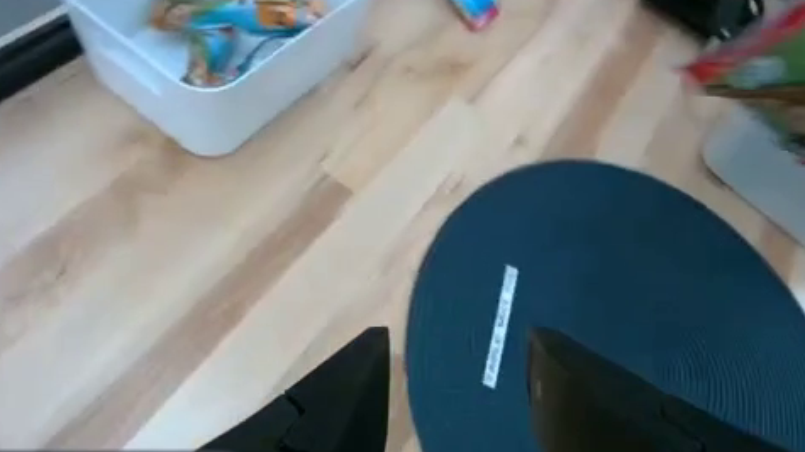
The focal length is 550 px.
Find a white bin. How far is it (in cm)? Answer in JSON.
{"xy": [210, 117], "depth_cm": 35.2}
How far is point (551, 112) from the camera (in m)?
0.521
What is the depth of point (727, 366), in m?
0.445
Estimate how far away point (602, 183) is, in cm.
49.6
